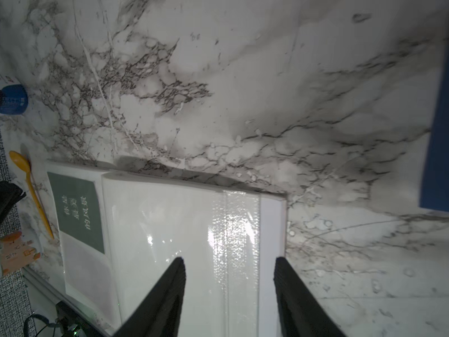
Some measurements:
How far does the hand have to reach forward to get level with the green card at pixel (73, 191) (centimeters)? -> about 17.9cm
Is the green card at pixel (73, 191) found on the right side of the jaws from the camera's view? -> no
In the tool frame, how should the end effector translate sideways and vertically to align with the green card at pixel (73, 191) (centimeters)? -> left by 24.6cm, down by 7.9cm
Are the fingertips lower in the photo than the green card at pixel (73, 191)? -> yes
